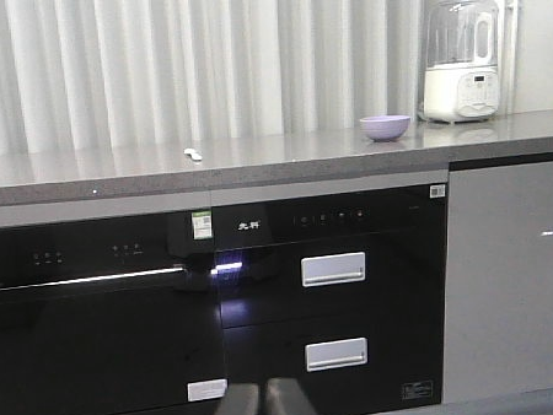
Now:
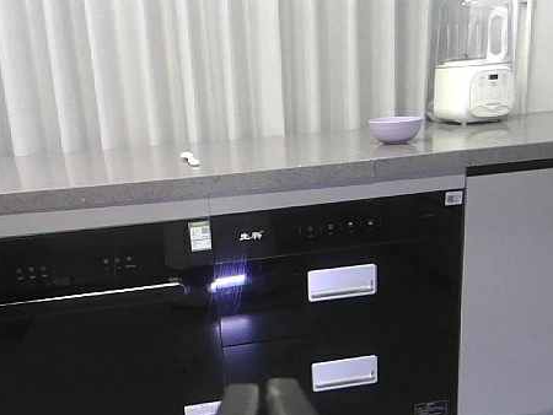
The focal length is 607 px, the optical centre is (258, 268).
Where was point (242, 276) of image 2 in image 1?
[240, 263]
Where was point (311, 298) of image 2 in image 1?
[305, 284]
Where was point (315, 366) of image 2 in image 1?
[308, 347]
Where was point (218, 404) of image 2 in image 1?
[218, 382]
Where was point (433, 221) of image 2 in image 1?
[418, 213]
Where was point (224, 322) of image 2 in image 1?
[224, 305]
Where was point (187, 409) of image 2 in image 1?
[190, 386]
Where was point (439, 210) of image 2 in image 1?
[424, 202]
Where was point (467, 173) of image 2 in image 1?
[450, 168]
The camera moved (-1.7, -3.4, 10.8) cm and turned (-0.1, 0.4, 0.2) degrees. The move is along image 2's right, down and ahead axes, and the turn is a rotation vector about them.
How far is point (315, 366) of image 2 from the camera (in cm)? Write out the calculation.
Same point in image 1: (308, 347)
Lens distortion: small
Corrected for the turn = (308, 347) rotated by (0.1, -0.4, -0.2) degrees = (304, 346)
Shift in y = 346 − 366 = -20 px
Pixels from centre = 346 − 268 = 78 px
Depth = (focal length × move down − pixels from centre × move ahead) ÷ shift = (607 × (-3.4) − 78 × 10.8) ÷ (-20) = (-2063.8 − 842.4) ÷ (-20) = -2906.2 ÷ (-20) = 145.3 cm
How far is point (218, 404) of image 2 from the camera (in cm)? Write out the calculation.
Same point in image 1: (218, 382)
Lens distortion: small
Corrected for the turn = (218, 382) rotated by (0.1, -0.4, -0.2) degrees = (214, 381)
Shift in y = 381 − 404 = -23 px
Pixels from centre = 381 − 268 = 113 px
Depth = (focal length × move down − pixels from centre × move ahead) ÷ shift = (607 × (-3.4) − 113 × 10.8) ÷ (-23) = (-2063.8 − 1220.4) ÷ (-23) = -3284.2 ÷ (-23) = 142.8 cm
